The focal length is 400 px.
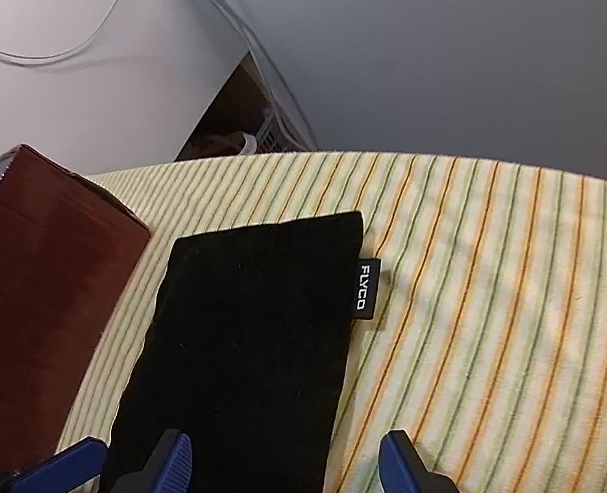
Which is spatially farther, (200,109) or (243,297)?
(200,109)

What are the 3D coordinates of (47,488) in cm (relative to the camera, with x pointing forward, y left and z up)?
(12.8, 11.6, -10.2)

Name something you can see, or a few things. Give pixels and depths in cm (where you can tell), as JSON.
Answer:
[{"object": "white cable", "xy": [23, 57]}, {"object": "box", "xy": [21, 306], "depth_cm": 17.0}, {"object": "pouch", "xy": [255, 351], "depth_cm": 13.6}]

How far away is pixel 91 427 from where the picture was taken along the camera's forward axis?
18.2 centimetres

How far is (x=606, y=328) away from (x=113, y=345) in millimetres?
232

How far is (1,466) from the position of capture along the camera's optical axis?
6.14 inches

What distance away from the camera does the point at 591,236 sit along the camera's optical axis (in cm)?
11.8

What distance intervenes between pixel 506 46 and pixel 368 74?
0.696 ft

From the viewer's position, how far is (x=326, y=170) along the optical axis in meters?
0.191

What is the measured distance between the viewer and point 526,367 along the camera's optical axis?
0.109m

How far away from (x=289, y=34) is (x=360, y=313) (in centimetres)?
53.4

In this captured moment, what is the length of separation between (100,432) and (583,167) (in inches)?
25.81

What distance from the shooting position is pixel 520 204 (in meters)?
0.137

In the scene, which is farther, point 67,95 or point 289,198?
point 67,95

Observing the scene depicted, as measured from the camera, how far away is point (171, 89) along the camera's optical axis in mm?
486

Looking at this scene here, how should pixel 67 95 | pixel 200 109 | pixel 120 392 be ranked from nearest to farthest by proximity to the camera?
1. pixel 120 392
2. pixel 67 95
3. pixel 200 109

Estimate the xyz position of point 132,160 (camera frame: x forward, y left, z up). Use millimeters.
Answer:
(457, 206, 114)

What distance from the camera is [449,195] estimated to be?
15.3cm
